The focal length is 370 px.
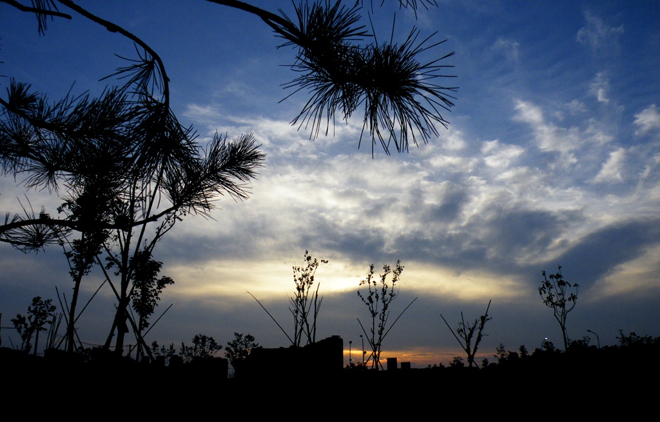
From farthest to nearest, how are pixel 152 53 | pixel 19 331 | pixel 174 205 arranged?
pixel 19 331 > pixel 174 205 > pixel 152 53

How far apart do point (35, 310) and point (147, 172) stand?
19.2ft

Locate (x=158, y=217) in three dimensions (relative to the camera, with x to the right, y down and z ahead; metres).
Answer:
(-1.47, 0.05, 3.21)

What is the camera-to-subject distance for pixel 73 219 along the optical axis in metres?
3.80

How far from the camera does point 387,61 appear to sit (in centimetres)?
206

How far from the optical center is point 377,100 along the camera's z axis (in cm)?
217

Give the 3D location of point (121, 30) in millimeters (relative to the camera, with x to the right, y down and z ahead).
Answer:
(-1182, -1025, 2123)

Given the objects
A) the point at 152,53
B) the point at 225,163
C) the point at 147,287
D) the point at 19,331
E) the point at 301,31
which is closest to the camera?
the point at 301,31

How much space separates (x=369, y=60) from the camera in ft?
6.93

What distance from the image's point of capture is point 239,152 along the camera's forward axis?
3.92 meters

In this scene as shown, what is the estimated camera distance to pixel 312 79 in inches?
85.9

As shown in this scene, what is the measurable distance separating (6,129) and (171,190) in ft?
6.09

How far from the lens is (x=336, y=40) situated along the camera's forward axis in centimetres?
207

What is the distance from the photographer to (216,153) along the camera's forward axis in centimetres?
383

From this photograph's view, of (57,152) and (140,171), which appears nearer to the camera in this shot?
(140,171)

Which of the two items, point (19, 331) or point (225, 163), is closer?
point (225, 163)

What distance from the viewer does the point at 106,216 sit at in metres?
4.51

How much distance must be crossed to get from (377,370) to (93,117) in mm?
2678

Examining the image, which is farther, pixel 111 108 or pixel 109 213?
pixel 109 213

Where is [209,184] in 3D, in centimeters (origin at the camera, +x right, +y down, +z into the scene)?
(-116, -26, 361)

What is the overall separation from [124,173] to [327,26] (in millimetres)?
1497

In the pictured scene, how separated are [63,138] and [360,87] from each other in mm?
2406

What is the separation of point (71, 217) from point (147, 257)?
282 cm
